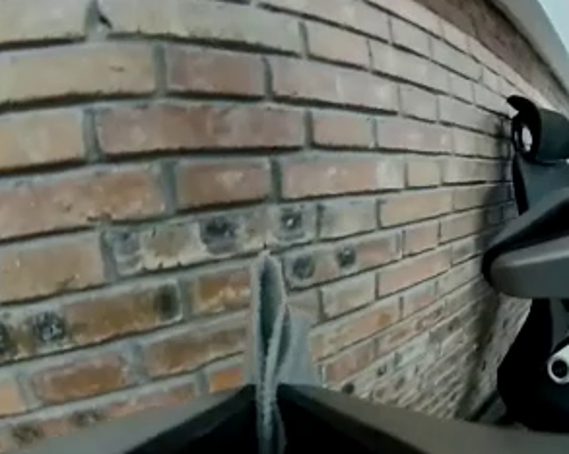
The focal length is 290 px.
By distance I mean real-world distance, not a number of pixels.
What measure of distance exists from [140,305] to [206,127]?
197mm

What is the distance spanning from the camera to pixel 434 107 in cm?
50.4

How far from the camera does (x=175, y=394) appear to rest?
0.296 meters

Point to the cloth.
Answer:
(268, 326)

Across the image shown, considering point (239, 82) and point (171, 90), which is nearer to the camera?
point (171, 90)

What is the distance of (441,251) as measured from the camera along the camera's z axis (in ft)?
1.849

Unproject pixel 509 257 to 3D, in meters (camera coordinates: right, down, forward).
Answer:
(0.123, 0.015, 0.141)

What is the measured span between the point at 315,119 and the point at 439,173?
0.308m

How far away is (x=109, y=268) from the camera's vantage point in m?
0.251

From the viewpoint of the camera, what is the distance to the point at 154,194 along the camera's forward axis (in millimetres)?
269

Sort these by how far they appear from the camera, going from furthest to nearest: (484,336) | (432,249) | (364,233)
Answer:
1. (484,336)
2. (432,249)
3. (364,233)

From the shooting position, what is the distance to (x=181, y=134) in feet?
0.910

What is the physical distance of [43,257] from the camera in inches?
8.53

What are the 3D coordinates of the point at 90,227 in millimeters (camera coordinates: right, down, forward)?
(-180, -1, 239)

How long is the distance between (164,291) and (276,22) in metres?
0.340

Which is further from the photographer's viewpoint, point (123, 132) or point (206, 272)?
point (206, 272)

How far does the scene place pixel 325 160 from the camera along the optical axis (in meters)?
0.376

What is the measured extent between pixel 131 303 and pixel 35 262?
0.100 meters
